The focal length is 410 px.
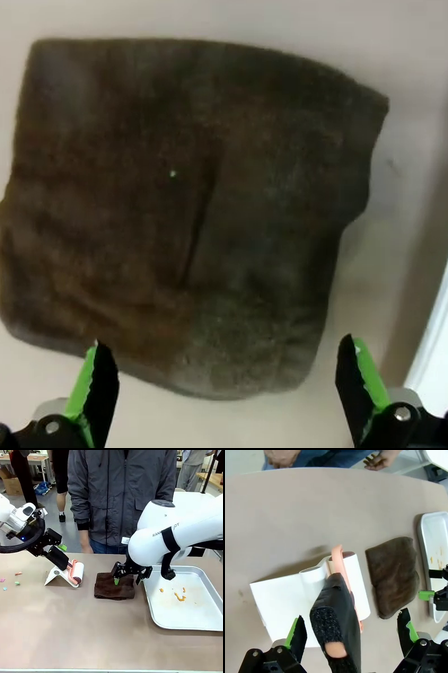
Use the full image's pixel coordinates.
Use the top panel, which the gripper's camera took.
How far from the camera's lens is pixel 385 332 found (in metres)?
0.183

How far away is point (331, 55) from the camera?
0.161 meters

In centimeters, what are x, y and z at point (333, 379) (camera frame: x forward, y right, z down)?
(19.3, 5.6, 7.8)

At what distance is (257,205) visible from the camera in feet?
0.532

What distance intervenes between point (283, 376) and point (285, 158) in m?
0.098

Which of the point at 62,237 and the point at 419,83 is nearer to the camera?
the point at 419,83

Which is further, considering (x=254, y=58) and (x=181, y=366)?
(x=181, y=366)

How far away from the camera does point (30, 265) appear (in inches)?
7.45

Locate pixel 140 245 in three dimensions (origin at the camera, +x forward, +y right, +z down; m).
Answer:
(0.176, -0.036, 0.009)

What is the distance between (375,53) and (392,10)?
2.2cm

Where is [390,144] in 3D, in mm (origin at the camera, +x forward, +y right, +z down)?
(165, 72, -34)

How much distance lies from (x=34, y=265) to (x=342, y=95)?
16.2 centimetres

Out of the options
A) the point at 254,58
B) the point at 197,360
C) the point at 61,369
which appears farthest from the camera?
the point at 61,369

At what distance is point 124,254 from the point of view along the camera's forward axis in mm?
179

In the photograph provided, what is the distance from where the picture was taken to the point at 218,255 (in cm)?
16.9

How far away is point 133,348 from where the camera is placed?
7.35 inches

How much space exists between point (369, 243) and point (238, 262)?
0.060 m

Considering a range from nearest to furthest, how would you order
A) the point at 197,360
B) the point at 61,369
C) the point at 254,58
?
the point at 254,58, the point at 197,360, the point at 61,369

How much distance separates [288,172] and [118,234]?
7.8cm

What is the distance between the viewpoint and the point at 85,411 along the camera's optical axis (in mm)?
102

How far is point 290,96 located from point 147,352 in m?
0.130

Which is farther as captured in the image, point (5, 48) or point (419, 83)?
point (5, 48)

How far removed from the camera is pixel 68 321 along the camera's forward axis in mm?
192
